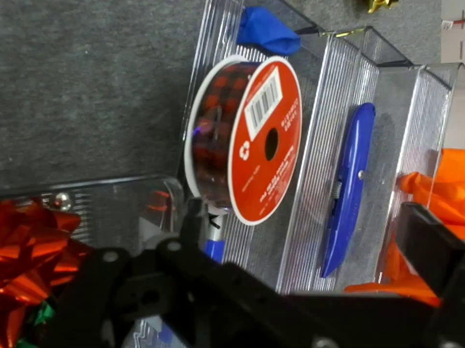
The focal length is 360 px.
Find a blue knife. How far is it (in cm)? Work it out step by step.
Position in the image: (354, 154)
Edge pixels: (334, 270), (362, 104)
Span in pixels = sqrt((362 - 334)**2 + (270 - 104)**2) = 168 px
Real span ~ 15.6 cm
Depth = focal length * real span / span in pixels = 360 * 15.6 / 168 = 33.4 cm
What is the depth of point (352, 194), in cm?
32.4
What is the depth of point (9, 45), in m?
0.160
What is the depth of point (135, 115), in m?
0.204
